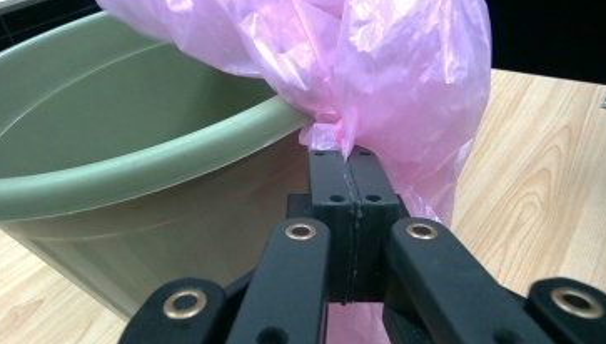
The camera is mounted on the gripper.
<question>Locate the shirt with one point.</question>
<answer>I can't see the shirt here.</answer>
<question>Where along the depth axis is the point at (x=169, y=232), counting from the camera, in inches? Tell me briefly.</question>
<answer>Roughly 5.5 inches.</answer>
